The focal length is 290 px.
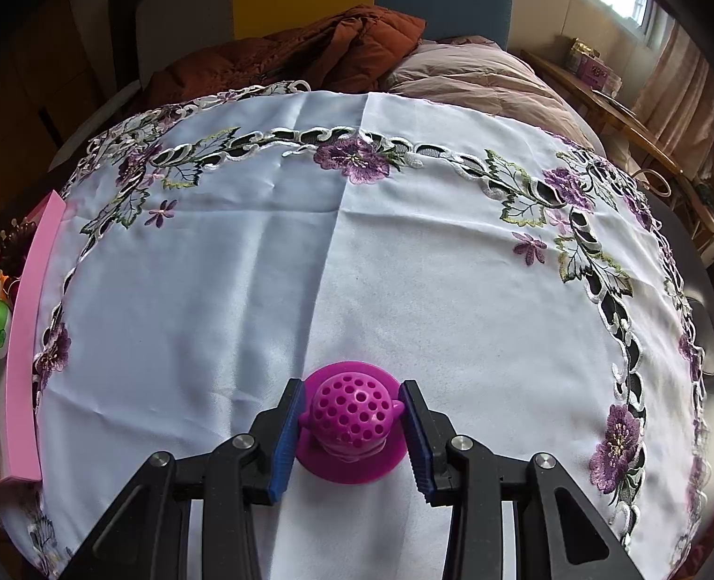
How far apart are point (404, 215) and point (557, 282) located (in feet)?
0.374

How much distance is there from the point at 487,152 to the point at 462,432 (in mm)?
231

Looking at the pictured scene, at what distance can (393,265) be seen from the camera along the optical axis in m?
0.159

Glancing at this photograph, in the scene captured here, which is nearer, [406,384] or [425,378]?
[406,384]

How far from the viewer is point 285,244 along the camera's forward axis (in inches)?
6.39

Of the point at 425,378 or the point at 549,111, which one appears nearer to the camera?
the point at 425,378

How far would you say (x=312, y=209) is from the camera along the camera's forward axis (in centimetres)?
17.6

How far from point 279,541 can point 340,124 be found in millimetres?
294

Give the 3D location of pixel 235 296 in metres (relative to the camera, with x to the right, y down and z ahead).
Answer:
(-0.065, 0.003, 0.145)

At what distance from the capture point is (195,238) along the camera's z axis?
16.2 centimetres

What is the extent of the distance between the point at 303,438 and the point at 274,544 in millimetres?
55

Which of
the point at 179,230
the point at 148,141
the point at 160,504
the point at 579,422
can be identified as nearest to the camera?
the point at 160,504

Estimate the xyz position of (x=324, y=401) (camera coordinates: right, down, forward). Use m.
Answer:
(-0.011, 0.038, 0.092)

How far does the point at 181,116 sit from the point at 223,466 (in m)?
0.376

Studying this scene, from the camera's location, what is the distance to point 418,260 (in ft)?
0.528

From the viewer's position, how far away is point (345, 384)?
0.092 metres

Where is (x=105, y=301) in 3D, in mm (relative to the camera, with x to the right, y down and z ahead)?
(-165, 3, 136)

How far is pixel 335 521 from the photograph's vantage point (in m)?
0.093

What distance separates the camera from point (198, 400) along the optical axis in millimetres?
116

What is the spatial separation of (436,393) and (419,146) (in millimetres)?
194

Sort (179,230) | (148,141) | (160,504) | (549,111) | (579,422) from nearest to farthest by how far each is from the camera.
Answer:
(160,504), (579,422), (179,230), (148,141), (549,111)

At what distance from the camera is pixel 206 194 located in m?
0.182

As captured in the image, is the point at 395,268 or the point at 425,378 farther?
the point at 395,268
